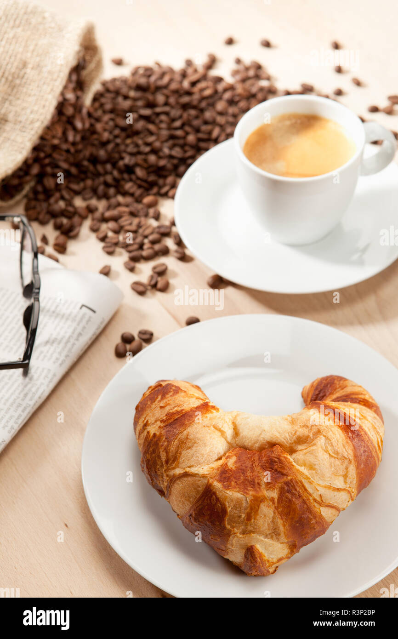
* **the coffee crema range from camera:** 56.5 cm
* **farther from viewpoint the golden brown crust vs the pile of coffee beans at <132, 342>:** the pile of coffee beans
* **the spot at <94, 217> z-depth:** 61.5 cm
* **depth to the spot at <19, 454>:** 51.8 cm
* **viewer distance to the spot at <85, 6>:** 75.8 cm
